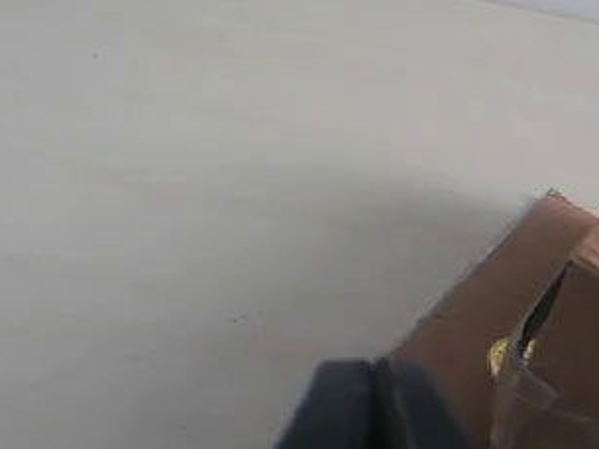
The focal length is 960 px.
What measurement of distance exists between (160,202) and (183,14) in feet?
0.600

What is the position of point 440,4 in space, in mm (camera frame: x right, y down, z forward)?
(97, -151, 651)

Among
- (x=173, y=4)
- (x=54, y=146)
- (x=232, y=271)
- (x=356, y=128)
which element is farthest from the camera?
(x=173, y=4)

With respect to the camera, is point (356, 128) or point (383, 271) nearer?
point (383, 271)

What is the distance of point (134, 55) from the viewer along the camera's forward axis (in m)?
0.531

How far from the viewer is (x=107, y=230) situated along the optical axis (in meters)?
0.414

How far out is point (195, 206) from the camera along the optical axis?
0.436 metres

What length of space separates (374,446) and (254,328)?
11.31 inches

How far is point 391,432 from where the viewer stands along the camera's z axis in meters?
0.097

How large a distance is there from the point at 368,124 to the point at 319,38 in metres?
0.095

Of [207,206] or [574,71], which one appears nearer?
[207,206]

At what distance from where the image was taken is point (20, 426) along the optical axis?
33.2 centimetres

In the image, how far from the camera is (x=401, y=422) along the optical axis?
9.9 centimetres

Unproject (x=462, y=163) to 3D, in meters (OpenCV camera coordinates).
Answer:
(0.085, -0.032, 0.497)

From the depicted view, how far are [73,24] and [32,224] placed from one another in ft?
0.581

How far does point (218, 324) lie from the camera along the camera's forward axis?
0.381 metres

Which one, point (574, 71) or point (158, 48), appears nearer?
point (158, 48)

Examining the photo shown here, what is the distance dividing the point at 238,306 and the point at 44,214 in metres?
0.094

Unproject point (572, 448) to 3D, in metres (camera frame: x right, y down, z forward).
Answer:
(0.083, 0.068, 0.293)

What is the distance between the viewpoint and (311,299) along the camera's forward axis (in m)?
0.400

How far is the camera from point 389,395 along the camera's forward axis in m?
0.105

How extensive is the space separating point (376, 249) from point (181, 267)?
0.087 meters

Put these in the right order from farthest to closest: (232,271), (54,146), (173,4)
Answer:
(173,4) > (54,146) > (232,271)
